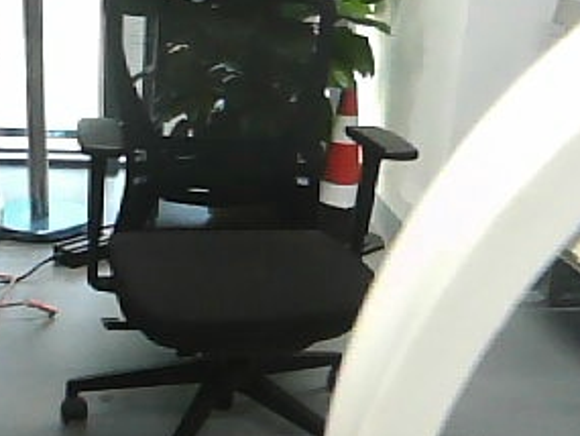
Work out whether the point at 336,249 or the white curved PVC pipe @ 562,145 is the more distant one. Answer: The point at 336,249
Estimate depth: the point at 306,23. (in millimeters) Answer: 2090 mm
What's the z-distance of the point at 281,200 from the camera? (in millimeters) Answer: 2162 mm
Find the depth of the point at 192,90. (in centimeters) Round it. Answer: 208 cm
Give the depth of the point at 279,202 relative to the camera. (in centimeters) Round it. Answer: 217 cm
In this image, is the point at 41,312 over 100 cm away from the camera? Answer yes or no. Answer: Yes
